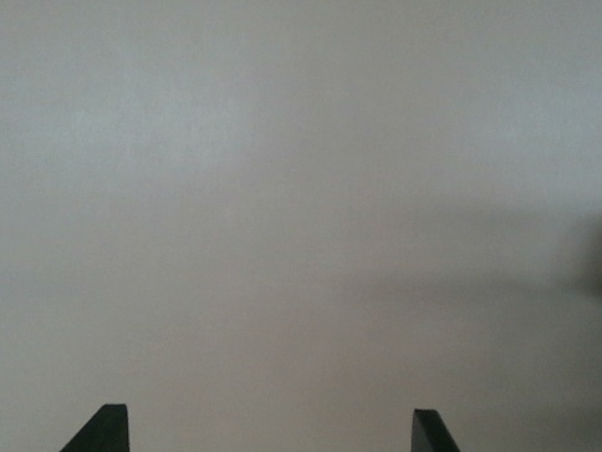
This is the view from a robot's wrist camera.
the table at 271,448 camera distance: 0.627 meters.
the point at 346,128 depth: 0.578 meters.
the point at 414,203 depth: 0.585 meters.
the table at 271,448 to the point at 152,285 straight line: 0.268 meters.
the point at 6,374 camera range: 0.626 meters.
estimated depth of the point at 152,285: 0.606 meters.
estimated depth of the point at 307,254: 0.596 meters.
depth reading for the point at 365,44: 0.567 meters.
